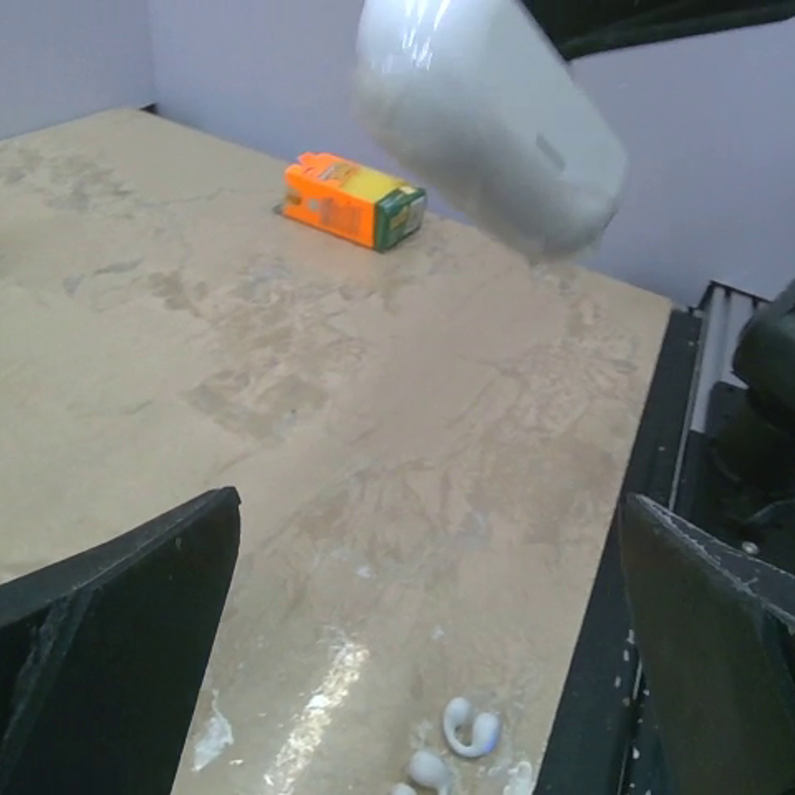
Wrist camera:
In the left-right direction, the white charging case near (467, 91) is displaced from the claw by 0.9 cm right.
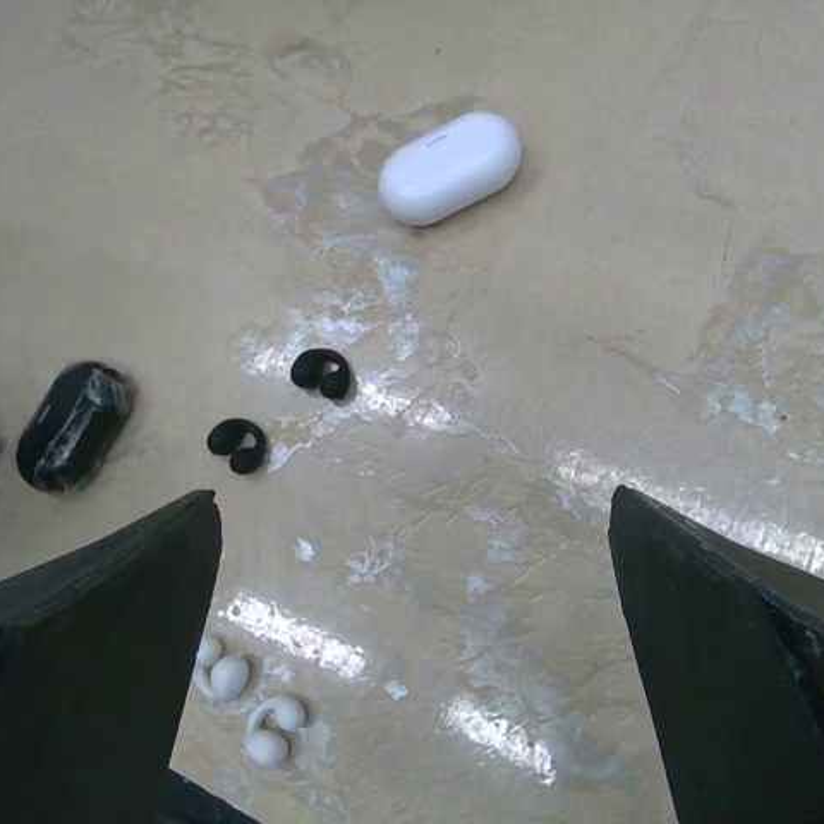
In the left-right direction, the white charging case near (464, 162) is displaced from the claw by 2.1 cm right.
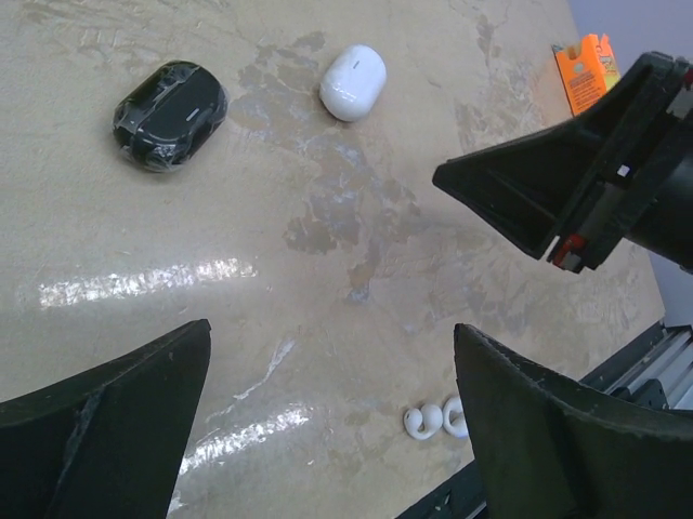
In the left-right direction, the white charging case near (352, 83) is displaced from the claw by 0.9 cm right.
